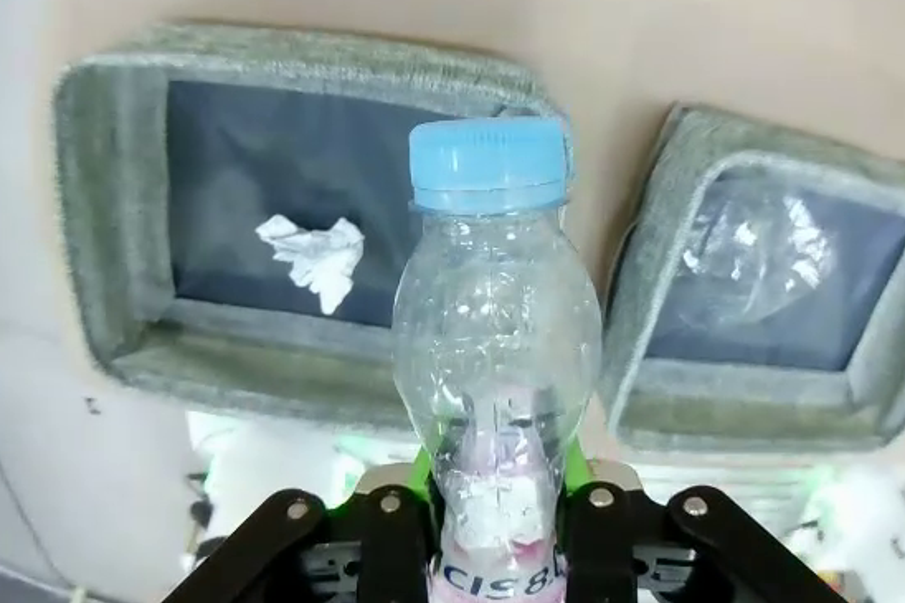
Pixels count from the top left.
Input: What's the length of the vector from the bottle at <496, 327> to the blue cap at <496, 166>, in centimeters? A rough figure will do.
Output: 3 centimeters
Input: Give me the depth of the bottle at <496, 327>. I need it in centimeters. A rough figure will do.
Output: 10 centimeters
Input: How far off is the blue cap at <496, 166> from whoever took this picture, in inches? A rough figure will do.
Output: 4 inches
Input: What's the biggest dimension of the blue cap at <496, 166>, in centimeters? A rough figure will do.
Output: 3 centimeters
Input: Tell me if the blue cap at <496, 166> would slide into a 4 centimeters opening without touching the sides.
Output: yes
